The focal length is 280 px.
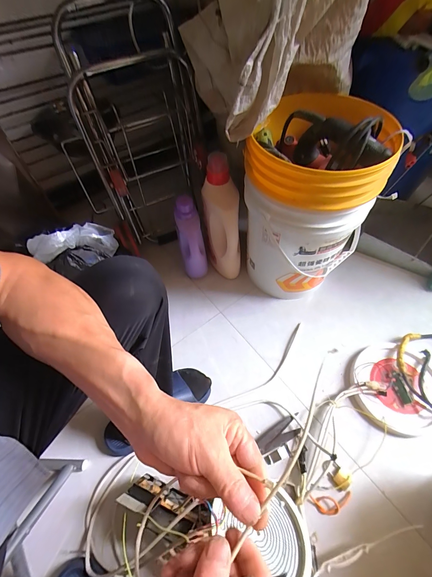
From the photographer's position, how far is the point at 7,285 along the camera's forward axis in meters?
0.299

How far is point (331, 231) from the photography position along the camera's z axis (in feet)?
1.984

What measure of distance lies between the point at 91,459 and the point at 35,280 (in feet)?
1.794

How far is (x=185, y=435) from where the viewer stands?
23.6cm

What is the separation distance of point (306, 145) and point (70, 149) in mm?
617

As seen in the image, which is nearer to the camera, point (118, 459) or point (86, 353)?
point (86, 353)

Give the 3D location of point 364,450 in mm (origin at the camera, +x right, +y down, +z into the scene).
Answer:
(342, 374, 640)

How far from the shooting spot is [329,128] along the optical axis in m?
0.539

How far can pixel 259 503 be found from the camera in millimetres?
227

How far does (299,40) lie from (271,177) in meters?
0.216

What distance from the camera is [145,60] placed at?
2.184ft

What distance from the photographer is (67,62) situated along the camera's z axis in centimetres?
66.3

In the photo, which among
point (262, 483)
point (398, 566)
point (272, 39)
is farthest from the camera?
point (398, 566)

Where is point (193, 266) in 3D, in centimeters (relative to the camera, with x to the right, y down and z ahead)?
(-7.4, -7.1, 89.2)

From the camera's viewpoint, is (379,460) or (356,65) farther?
(356,65)

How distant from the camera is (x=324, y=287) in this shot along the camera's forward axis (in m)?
0.910

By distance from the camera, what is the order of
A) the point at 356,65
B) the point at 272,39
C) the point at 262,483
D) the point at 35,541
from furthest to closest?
1. the point at 356,65
2. the point at 35,541
3. the point at 272,39
4. the point at 262,483

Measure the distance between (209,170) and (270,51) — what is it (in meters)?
0.290

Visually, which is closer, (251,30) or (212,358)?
(251,30)

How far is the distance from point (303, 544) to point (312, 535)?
6.2 centimetres

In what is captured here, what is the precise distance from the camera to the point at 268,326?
32.80 inches

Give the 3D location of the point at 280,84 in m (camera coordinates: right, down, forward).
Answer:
(0.114, -0.357, 0.486)

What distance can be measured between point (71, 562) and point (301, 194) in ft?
2.774
